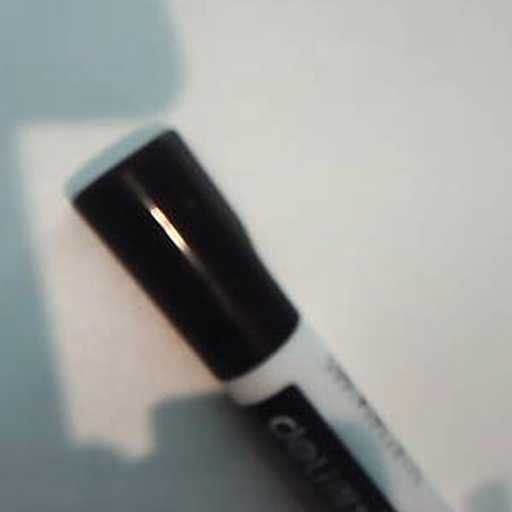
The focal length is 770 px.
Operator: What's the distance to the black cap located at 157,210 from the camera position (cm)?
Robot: About 9.6 cm.
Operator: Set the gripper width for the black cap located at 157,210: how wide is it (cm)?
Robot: Just about 1.5 cm.
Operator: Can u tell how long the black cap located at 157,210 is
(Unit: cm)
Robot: Estimated 3.1 cm.
